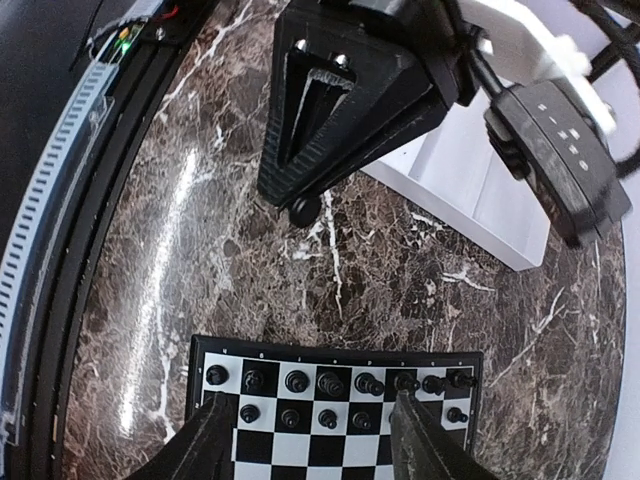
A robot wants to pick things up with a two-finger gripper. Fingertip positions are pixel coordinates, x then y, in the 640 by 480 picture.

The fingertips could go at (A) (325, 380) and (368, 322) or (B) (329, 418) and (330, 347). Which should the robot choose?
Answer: B

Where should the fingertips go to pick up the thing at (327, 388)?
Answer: [[321, 363], [337, 403]]

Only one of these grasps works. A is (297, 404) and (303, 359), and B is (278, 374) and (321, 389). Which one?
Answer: A

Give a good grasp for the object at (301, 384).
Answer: [[291, 346], [301, 416]]

